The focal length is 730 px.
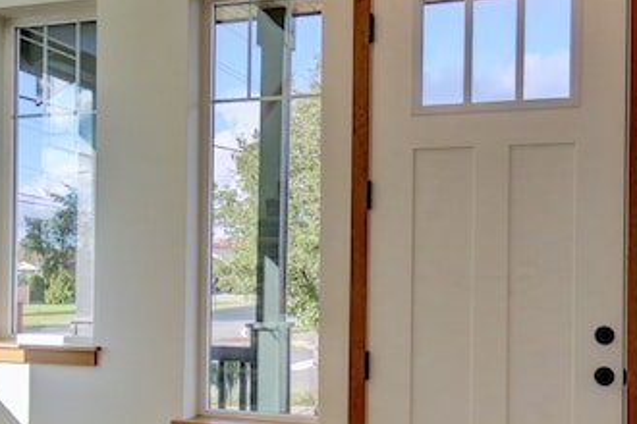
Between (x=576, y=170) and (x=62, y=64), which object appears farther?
(x=62, y=64)

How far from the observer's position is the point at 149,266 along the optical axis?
9.62 feet

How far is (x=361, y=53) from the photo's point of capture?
2724 mm

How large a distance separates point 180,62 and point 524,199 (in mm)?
1449

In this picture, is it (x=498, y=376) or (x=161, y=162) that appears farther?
(x=161, y=162)

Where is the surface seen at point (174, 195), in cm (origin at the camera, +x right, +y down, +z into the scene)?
(-57, -6, 293)

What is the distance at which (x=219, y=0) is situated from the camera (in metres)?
3.06

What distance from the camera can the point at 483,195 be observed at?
255 centimetres

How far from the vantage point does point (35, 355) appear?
305 cm

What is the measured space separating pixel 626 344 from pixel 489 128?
87cm

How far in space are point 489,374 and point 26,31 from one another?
8.27ft

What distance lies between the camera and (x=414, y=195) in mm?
2637

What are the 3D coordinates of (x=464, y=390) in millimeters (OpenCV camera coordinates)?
(514, 630, 2522)

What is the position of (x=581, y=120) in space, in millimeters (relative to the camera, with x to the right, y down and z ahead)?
(893, -308, 2464)

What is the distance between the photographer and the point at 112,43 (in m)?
3.08

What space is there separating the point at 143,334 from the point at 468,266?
51.9 inches

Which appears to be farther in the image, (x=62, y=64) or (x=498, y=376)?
(x=62, y=64)

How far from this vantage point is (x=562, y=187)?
2.47 m

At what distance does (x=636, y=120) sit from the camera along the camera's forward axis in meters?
2.40

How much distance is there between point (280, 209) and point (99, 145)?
2.67ft

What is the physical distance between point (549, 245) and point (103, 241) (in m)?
1.76
